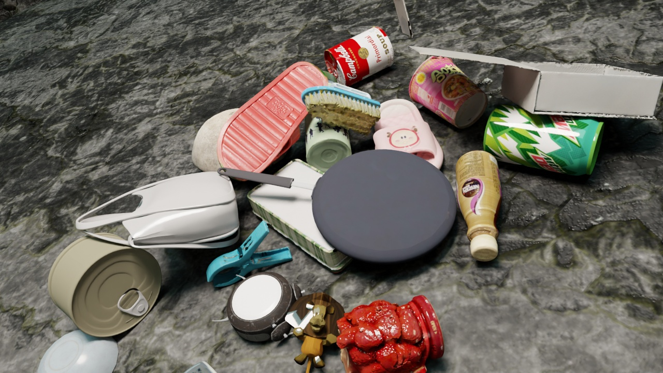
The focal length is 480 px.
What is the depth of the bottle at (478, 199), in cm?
64.1
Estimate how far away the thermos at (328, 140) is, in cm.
86.4
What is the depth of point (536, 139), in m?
0.641
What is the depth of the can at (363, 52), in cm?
97.1
